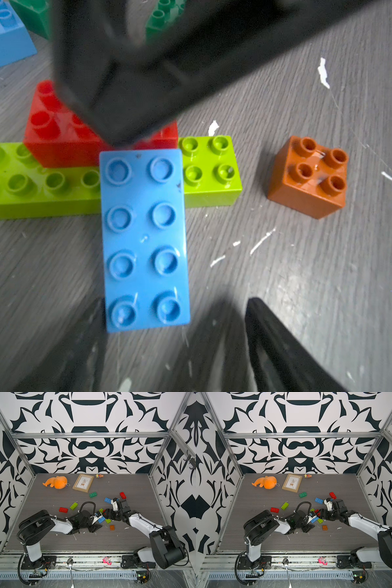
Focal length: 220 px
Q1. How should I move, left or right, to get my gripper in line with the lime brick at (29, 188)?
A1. left

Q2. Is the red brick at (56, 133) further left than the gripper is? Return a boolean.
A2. true

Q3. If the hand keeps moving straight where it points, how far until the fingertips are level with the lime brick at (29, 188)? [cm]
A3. 2.4 cm

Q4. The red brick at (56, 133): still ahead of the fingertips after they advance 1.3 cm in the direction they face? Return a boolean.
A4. true

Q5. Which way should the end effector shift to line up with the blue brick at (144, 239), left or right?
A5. left

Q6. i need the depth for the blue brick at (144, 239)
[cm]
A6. 8.2 cm

